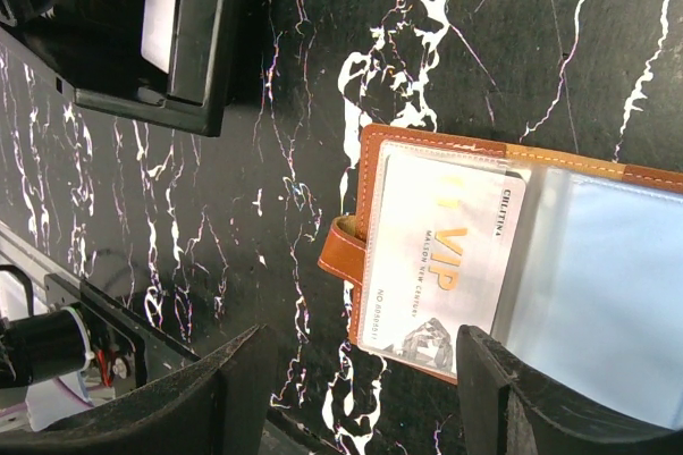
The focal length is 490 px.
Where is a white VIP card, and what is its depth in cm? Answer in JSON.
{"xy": [446, 220], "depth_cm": 19.0}
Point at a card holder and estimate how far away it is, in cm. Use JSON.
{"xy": [680, 255], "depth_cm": 14.7}
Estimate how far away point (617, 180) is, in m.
0.158
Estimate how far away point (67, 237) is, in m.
0.481
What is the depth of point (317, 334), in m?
0.281
